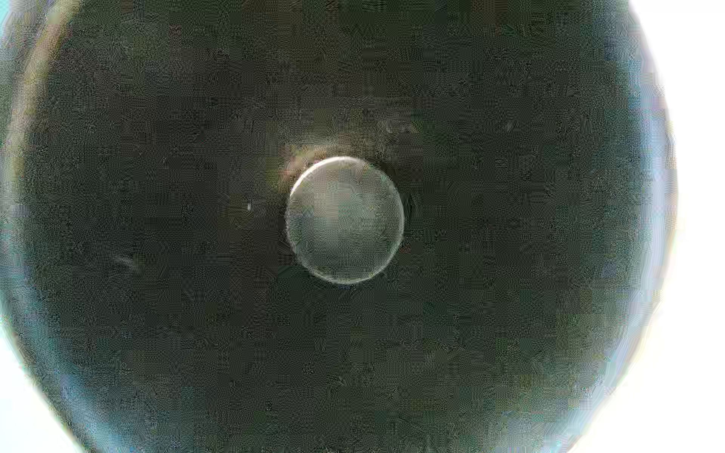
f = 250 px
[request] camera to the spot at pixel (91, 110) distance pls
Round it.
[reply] It's 6cm away.
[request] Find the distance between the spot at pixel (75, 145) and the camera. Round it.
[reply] 6cm, roughly.
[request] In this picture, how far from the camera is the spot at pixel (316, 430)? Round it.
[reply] Somewhere near 10cm.
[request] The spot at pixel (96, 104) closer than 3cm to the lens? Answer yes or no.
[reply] No.
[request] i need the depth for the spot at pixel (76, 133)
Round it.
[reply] 6cm from the camera.
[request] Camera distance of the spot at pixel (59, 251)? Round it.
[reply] Around 5cm.
